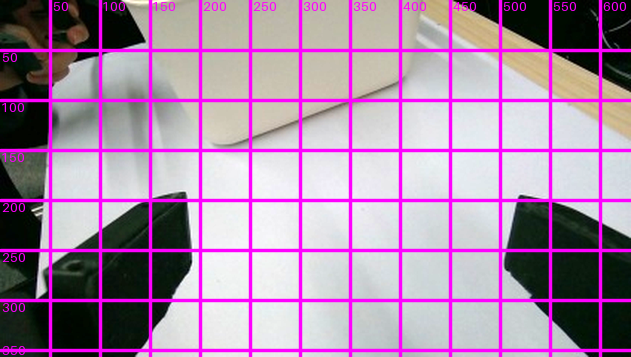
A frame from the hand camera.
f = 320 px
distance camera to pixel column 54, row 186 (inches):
12.6
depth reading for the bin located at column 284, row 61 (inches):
10.8
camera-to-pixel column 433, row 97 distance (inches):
13.7
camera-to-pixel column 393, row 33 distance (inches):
11.9
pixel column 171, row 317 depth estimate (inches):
9.0
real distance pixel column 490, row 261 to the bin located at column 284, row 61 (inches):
8.8
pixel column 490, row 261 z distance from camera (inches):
9.1
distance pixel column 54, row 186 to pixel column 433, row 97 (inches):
15.8
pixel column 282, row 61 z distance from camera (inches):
10.8
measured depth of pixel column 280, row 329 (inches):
8.5
